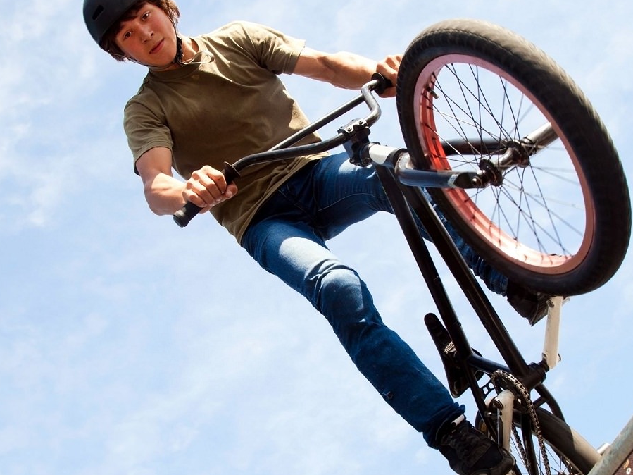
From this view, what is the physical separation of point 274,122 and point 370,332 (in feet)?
4.60

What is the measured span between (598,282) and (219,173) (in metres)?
1.60

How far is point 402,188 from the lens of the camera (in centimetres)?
401

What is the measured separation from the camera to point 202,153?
4636 mm

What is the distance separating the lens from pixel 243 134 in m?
4.58

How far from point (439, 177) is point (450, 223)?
49cm

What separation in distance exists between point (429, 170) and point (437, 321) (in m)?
0.80

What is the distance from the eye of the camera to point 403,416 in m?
3.70

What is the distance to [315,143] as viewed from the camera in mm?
3852

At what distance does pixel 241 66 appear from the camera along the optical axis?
15.4ft

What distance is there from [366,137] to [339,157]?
48 centimetres

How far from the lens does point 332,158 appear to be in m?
4.48

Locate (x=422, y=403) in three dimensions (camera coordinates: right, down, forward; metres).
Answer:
(0.43, 0.68, 3.66)

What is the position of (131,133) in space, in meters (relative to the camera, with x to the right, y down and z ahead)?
(-0.93, -0.52, 4.47)

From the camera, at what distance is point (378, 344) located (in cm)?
372

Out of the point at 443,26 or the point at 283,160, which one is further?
the point at 283,160

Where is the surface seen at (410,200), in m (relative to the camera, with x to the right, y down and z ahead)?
(0.42, -0.17, 4.02)

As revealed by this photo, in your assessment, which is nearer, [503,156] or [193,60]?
[503,156]

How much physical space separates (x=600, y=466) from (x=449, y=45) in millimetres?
1621

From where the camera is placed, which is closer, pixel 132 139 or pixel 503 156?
pixel 503 156

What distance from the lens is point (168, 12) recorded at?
187 inches
